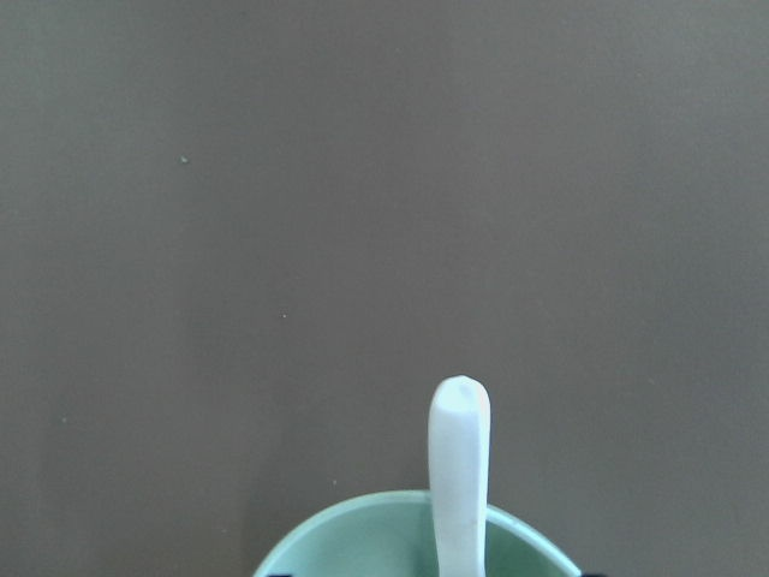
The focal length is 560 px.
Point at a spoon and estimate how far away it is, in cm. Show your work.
Position in the image: (460, 414)
Opposite edges: (429, 476), (487, 476)
Size in the image = 487 − 429 = 58 px
Real size ≈ 2.2 cm
Distance from the camera = focal length × real size / size in the image = 560 × 2.2 / 58 = 21.2 cm
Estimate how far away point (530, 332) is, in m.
0.22
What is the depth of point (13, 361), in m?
0.29
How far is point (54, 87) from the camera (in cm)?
30.4
